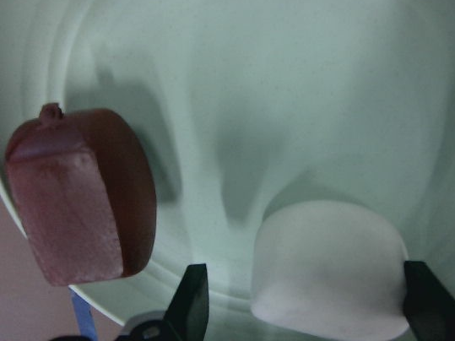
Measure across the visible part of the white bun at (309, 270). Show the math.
True size: about 5.5 cm
Endpoints: (252, 270), (403, 270)
Apparent size = 403 - 252 = 151 px
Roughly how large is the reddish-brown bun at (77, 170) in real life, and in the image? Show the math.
True size: about 6.2 cm
Endpoints: (57, 104), (110, 279)
Apparent size = sqrt((110 - 57)^2 + (279 - 104)^2) = 183 px
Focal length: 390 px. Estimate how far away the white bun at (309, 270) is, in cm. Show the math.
Distance from the camera = focal length * true size / apparent size = 390 * 5.5 / 151 = 14.2 cm
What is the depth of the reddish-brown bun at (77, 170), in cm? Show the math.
Distance from the camera = focal length * true size / apparent size = 390 * 6.2 / 183 = 13.2 cm
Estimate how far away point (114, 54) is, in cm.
14.2
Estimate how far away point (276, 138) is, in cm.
15.0
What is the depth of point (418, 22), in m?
0.123
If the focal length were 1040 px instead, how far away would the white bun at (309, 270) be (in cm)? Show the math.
Distance from the camera = focal length * true size / apparent size = 1040 * 5.5 / 151 = 37.9 cm
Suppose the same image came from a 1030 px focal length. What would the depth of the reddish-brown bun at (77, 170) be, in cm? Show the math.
Distance from the camera = focal length * true size / apparent size = 1030 * 6.2 / 183 = 34.9 cm
